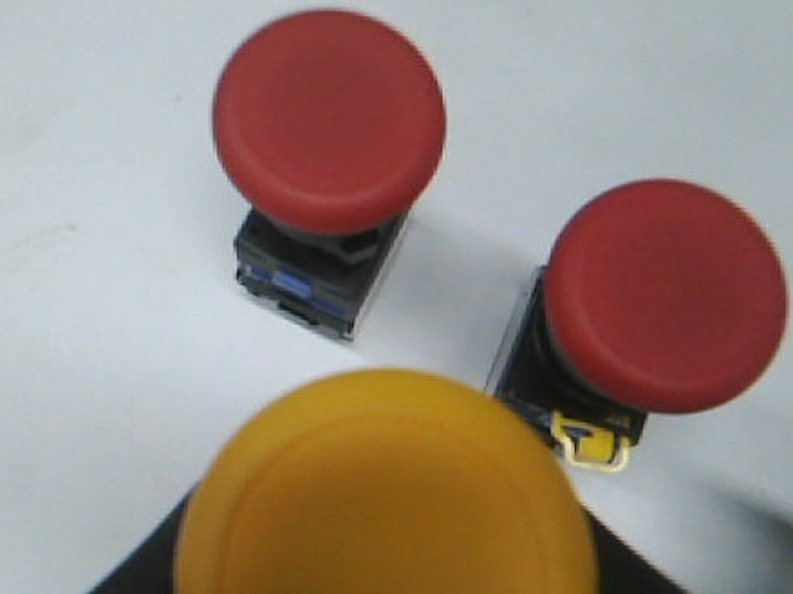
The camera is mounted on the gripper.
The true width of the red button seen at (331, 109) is 3.8 centimetres.
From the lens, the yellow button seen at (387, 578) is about 8.6 centimetres away.
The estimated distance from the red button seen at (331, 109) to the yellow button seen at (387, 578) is 8.5 centimetres.
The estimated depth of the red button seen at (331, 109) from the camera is 14.5 centimetres.
